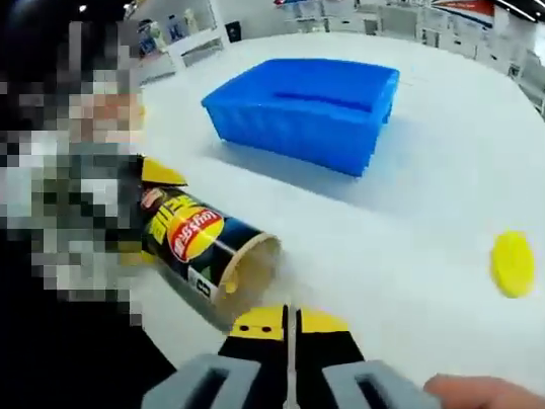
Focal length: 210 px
The range from the camera to the can near (202, 247) is 126 millimeters.
Pixel (152, 216) lies at roughly 157 millimeters from the camera.
From where the picture was taken, the blue box near (303, 110) is about 178 millimeters away.
The z-distance from the camera to pixel (327, 215) is 196 millimeters.
A string stretched from pixel (152, 216) to the blue box near (303, 110) would measure 159 millimeters.
Pixel (138, 116) has a depth from the camera of 556 millimeters.
